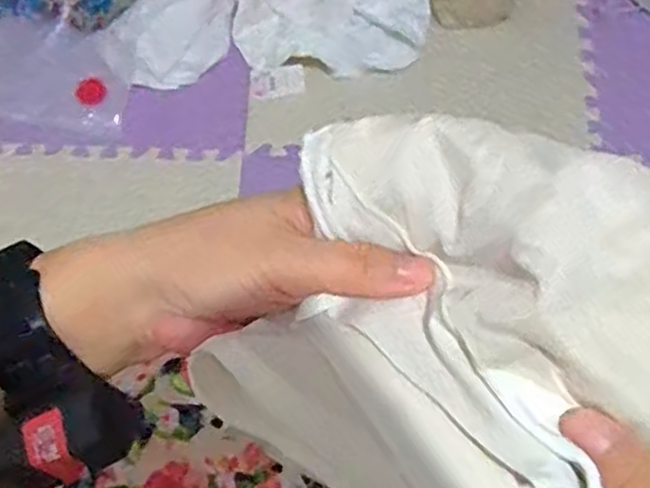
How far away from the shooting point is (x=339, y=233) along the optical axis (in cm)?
28.4

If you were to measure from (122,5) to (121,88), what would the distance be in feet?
0.442

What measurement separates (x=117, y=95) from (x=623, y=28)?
871 millimetres

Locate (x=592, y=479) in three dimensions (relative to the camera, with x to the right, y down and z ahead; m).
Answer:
(0.081, 0.071, 0.220)

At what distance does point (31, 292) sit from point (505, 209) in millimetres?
191

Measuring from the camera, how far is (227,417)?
0.255 m

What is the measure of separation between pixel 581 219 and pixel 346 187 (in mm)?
84

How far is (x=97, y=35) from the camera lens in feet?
4.045

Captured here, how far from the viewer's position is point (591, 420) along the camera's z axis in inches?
9.34

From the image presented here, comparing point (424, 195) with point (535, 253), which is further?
point (424, 195)

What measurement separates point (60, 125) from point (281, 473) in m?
0.869

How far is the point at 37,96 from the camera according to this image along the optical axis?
4.035 ft

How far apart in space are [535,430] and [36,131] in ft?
3.764

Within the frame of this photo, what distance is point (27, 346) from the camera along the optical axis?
298 mm

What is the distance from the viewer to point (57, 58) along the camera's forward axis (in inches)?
48.70

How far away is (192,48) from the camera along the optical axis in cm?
124.0

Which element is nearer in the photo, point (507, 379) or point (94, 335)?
point (507, 379)

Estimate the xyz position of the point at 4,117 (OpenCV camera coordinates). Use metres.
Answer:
(-0.528, -0.206, 1.222)

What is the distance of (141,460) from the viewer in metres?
0.526

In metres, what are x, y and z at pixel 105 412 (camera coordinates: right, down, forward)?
(-0.088, 0.068, 0.290)
